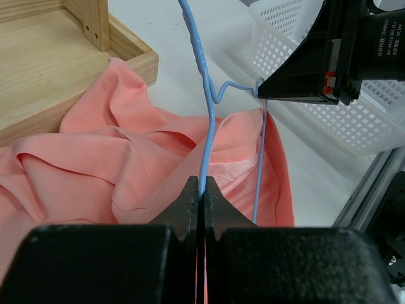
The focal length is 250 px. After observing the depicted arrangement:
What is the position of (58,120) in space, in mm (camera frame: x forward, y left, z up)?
(289, 172, 40)

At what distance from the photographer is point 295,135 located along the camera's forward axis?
42.6 cm

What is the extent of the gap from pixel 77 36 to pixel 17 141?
0.855 ft

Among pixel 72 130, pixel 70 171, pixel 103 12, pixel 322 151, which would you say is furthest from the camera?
pixel 322 151

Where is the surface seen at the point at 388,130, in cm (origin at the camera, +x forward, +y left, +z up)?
(35.4, -26.6, 3.4)

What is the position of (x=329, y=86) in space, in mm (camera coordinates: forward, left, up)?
(226, -115, 62)

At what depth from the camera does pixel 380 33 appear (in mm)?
203

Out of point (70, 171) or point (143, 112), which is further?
point (143, 112)

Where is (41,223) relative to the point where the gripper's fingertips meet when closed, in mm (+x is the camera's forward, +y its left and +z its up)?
(48, 130, -39)

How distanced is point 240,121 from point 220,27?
37.6 centimetres

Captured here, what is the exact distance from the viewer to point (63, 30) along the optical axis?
0.404 meters

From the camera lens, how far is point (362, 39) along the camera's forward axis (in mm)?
212

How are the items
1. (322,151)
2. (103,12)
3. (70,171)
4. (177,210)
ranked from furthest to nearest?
(322,151), (103,12), (70,171), (177,210)

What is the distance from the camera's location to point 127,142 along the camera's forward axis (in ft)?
0.823

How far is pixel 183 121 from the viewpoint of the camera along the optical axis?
0.987 feet

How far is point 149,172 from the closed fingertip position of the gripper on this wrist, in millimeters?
112

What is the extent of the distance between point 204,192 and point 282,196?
0.648 feet

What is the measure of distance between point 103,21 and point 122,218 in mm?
304

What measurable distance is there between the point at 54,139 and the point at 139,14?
37.3cm

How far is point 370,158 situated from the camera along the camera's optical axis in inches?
17.55

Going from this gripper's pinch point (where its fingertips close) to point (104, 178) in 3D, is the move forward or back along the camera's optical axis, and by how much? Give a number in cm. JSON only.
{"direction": "forward", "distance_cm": 8.4}

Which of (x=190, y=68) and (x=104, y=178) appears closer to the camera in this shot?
(x=104, y=178)

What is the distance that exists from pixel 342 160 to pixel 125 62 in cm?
38.0

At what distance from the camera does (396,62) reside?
0.651 feet

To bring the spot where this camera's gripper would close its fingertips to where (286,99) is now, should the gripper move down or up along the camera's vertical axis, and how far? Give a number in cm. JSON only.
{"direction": "up", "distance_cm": 7.8}

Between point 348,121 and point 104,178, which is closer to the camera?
point 104,178

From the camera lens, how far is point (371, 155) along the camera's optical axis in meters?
0.449
